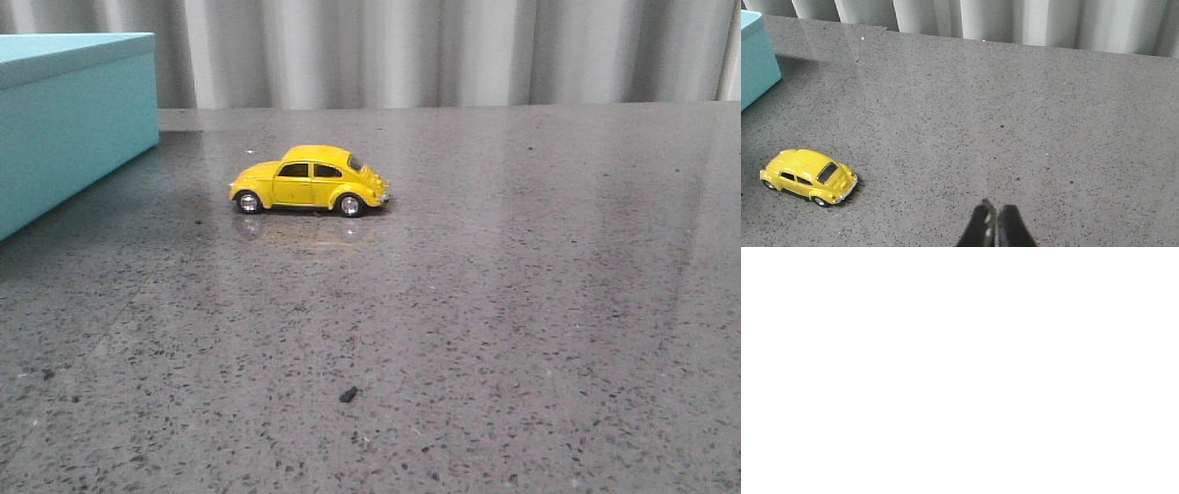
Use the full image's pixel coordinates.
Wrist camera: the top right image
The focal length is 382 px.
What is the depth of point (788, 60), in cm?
63.8
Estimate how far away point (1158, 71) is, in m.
0.592
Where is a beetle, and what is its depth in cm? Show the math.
Position in the image: (810, 175)
Opposite edges: (769, 162), (854, 190)
Apparent size = √((854 − 769)² + (190 − 162)²) = 89 px
Actual size ≈ 9.8 cm
Depth = focal length × actual size / apparent size = 382 × 9.8 / 89 = 42.1 cm
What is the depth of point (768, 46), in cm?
55.1
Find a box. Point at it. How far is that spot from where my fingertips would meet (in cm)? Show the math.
Where the fingertips would meet: pixel (996, 231), depth ≈ 11.7 cm
Box: pixel (757, 57), depth ≈ 53.4 cm
Forward = object depth − fingertip depth = 53.4 − 11.7 = 41.7 cm
Right of the fingertips ≈ -32.8 cm
Down from the fingertips ≈ -12.8 cm
Distance = √(forward² + right² + down²) = √(41.7² + (-32.8)² + (-12.8)²) = 54.6 cm
